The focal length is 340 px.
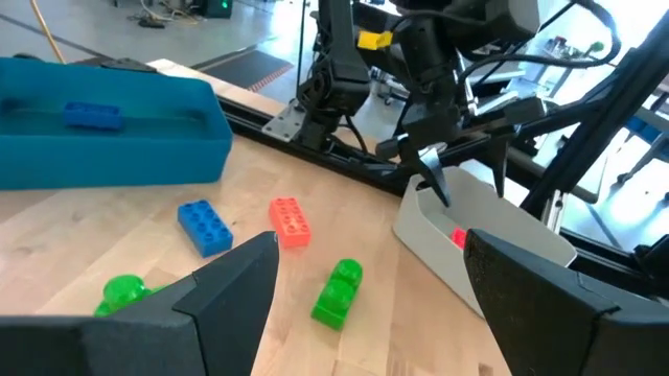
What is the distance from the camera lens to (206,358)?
6.5cm

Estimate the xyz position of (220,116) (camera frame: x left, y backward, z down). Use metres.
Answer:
(0.158, -0.455, -0.101)

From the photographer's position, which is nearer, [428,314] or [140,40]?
[428,314]

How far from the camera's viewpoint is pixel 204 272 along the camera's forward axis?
7.6cm

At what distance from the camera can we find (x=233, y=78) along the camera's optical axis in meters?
2.898

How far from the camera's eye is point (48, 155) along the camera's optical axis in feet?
1.065

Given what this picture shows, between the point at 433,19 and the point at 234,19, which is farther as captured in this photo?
the point at 234,19

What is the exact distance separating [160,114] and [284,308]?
367mm

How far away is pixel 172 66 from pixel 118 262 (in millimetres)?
511

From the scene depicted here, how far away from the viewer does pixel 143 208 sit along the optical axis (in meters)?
0.369

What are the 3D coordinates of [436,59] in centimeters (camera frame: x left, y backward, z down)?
(-10.1, -34.5, -13.6)

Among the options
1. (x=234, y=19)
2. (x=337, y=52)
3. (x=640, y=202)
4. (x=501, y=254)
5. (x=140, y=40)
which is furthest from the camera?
(x=234, y=19)

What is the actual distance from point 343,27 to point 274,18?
5.241 meters

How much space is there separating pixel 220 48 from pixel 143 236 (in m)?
3.584

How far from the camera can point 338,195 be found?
499mm

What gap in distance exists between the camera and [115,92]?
46.5cm

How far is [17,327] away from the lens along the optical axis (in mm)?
35

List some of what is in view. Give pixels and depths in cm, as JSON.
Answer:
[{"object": "blue block", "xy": [95, 113], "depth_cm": 43.6}]
